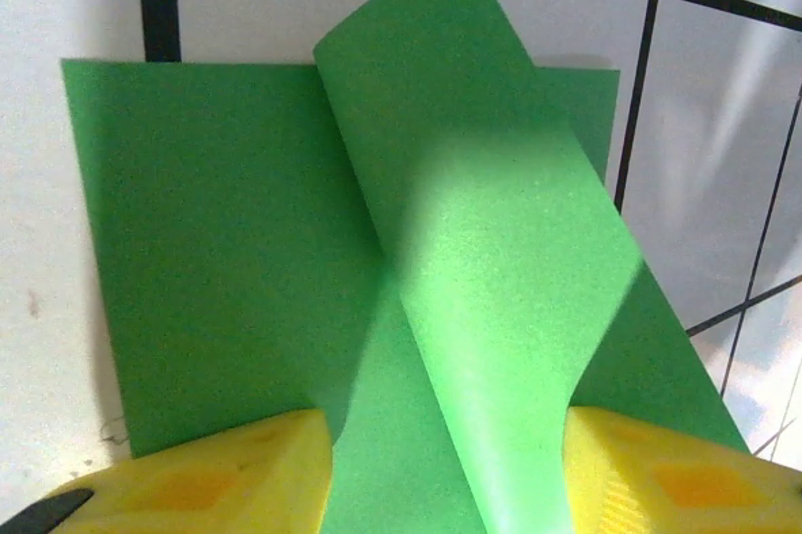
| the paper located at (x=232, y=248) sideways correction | 29 millimeters left |
